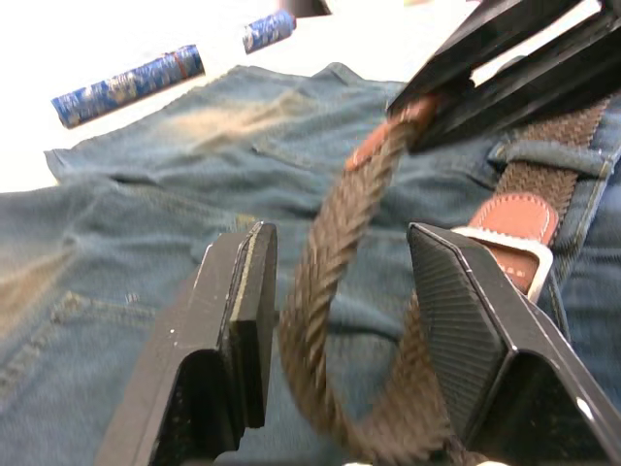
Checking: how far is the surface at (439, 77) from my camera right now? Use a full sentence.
Looking through the camera, the surface at (439, 77) is about 0.110 meters away.
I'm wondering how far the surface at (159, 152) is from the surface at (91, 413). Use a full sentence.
The vector from the surface at (91, 413) to the surface at (159, 152) has a length of 0.257 meters.
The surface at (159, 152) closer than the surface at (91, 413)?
no
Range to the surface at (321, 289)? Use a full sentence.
The picture puts the surface at (321, 289) at a depth of 0.094 meters.
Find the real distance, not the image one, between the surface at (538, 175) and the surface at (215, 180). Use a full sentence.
The distance of the surface at (538, 175) from the surface at (215, 180) is about 0.209 meters.
